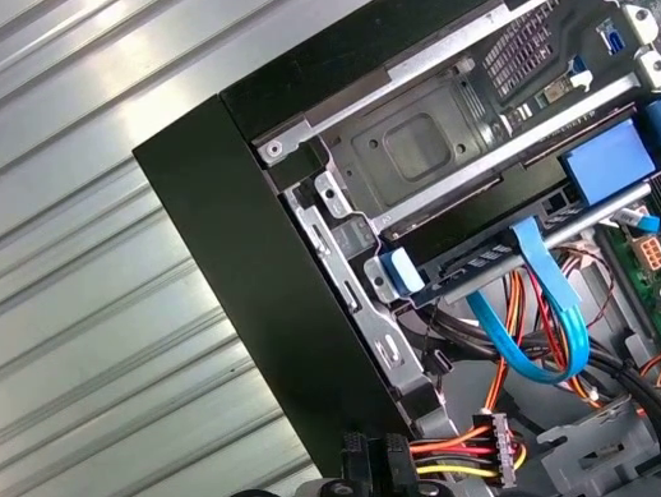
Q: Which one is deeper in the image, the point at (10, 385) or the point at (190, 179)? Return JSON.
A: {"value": "point at (10, 385)"}
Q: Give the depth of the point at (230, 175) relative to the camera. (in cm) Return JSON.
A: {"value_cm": 16.8}
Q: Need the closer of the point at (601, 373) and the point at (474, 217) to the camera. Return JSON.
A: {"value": "point at (474, 217)"}
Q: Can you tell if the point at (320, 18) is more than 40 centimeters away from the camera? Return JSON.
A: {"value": false}
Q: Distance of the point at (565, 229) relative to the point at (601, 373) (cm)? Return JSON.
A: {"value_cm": 17.5}
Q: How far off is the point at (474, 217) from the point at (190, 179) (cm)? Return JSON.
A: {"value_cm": 10.1}
